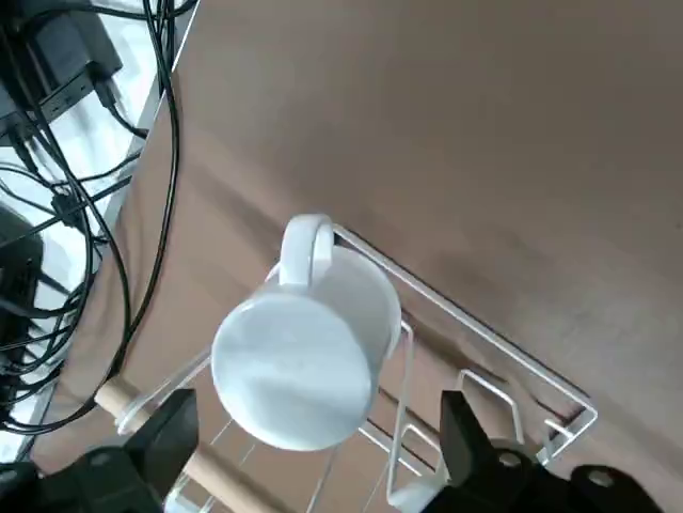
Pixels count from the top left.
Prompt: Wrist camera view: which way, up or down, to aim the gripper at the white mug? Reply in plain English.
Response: Shift up, then it points at the white mug.

